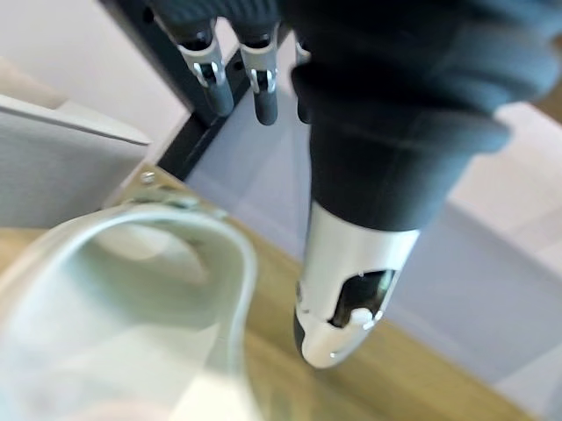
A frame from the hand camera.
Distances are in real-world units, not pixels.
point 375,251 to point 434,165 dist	2.8 cm
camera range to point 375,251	7.7 cm
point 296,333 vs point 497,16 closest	point 497,16
